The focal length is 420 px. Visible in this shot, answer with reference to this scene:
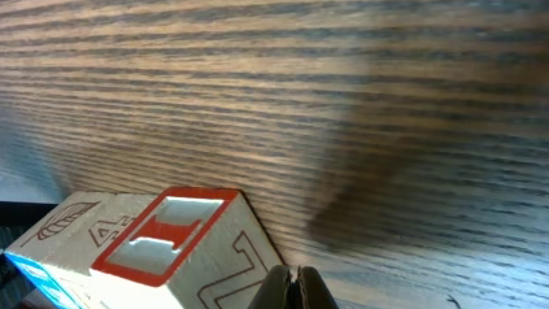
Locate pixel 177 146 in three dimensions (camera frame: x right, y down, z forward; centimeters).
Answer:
(-2.4, -0.2, 10.7)

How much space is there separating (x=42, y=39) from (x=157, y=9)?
4.7 centimetres

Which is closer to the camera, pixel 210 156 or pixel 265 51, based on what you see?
pixel 265 51

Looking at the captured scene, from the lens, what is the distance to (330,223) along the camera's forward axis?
0.095m

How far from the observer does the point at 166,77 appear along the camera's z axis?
0.302ft

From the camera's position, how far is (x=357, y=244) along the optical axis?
0.309 ft

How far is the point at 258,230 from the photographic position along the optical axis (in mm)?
109

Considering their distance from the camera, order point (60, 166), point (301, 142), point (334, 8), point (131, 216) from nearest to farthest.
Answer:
point (334, 8) < point (301, 142) < point (131, 216) < point (60, 166)

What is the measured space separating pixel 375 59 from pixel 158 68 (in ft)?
0.163

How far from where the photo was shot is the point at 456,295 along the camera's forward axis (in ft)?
0.288

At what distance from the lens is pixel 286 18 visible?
67 millimetres

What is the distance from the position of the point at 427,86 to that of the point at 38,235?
13.5 cm

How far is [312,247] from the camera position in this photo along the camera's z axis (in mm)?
104

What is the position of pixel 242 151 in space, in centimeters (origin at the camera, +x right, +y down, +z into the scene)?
(-0.7, -0.1, 9.5)

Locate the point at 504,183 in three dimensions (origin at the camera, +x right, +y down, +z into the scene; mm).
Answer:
(36, 5, 65)

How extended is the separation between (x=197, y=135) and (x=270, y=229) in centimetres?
3.0

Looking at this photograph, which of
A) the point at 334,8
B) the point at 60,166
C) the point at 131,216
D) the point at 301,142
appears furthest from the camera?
the point at 60,166

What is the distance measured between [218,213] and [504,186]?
0.061 metres

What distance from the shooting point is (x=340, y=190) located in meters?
0.086

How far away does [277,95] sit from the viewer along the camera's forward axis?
0.079m

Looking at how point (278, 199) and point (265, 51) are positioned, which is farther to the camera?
point (278, 199)

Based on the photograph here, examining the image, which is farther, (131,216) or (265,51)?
(131,216)

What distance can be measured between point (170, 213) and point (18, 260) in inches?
2.66
